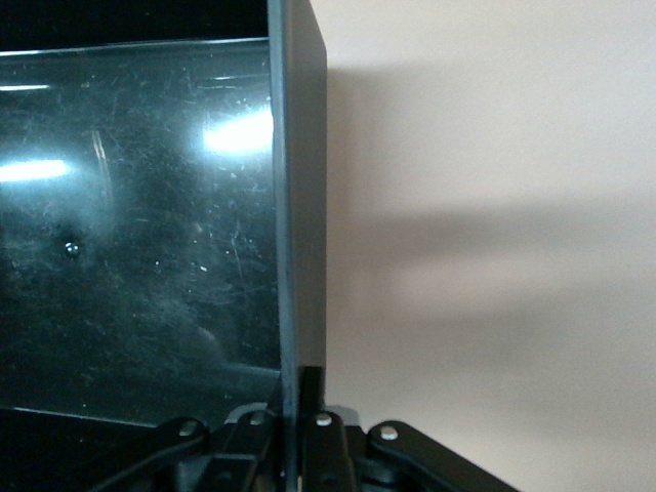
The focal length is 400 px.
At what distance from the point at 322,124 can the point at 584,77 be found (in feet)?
0.546

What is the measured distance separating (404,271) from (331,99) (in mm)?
118

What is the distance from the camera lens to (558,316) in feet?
0.830

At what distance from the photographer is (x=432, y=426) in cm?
27.7

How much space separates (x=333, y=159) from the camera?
0.826 feet

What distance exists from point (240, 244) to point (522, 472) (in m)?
0.250

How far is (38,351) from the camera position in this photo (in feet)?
0.838

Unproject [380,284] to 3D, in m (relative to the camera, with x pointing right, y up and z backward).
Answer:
(0.033, -0.024, -0.263)

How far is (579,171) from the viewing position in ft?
0.773

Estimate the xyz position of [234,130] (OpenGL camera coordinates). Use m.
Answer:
(-0.050, 0.060, -0.204)

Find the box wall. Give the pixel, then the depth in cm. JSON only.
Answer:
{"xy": [298, 205], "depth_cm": 12.0}

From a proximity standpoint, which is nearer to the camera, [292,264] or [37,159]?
[292,264]

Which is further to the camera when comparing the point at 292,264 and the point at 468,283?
the point at 468,283

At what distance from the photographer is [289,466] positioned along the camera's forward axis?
12.4 cm

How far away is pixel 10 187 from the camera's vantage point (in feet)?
0.764

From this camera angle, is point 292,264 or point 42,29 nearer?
point 292,264

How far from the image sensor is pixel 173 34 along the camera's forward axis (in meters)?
0.191

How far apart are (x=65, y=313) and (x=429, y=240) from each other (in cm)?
23.5
